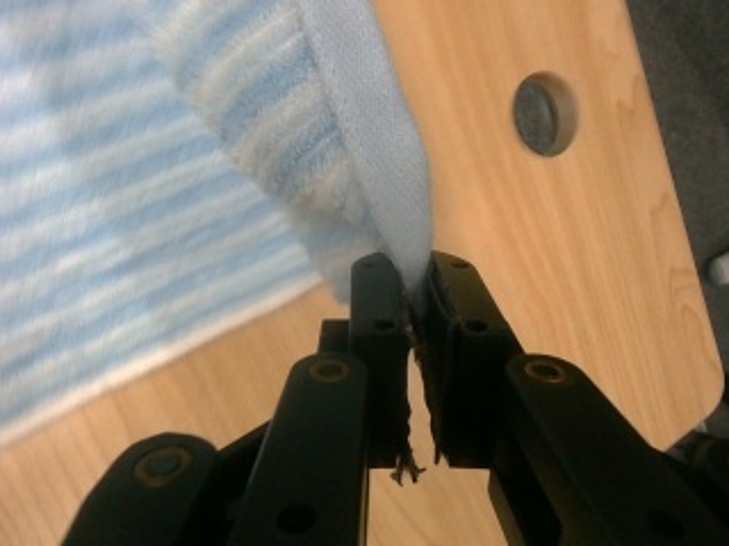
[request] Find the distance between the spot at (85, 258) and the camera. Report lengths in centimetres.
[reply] About 21.1 centimetres.
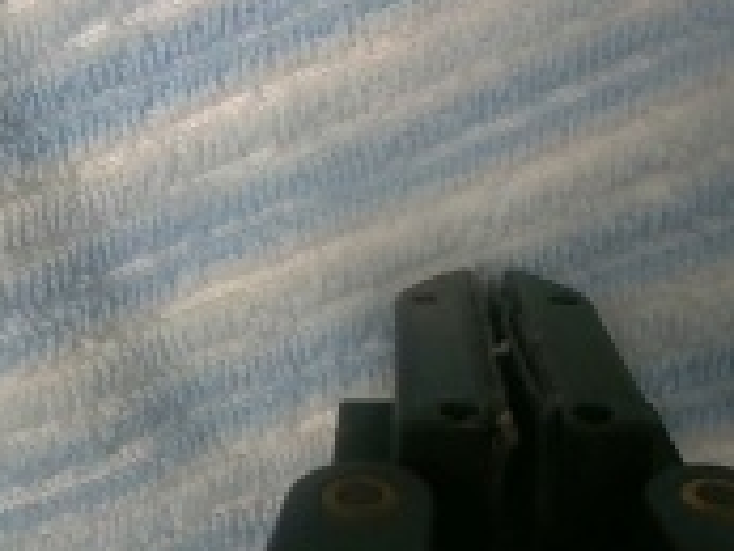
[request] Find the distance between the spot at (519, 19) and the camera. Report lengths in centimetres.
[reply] About 11.1 centimetres.
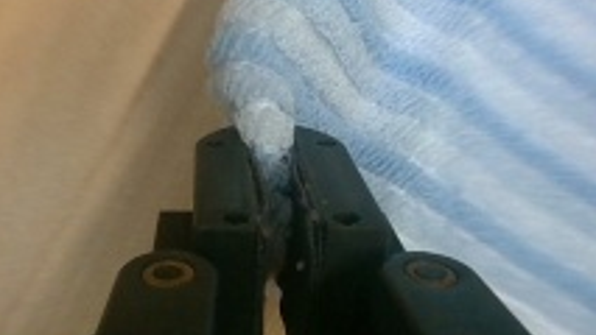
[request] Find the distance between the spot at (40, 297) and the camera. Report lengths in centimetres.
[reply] About 13.0 centimetres.
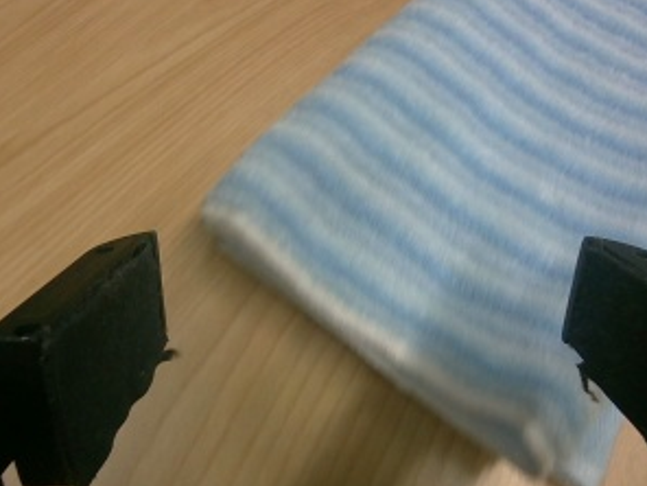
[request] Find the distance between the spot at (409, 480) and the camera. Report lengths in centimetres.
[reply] About 12.8 centimetres.
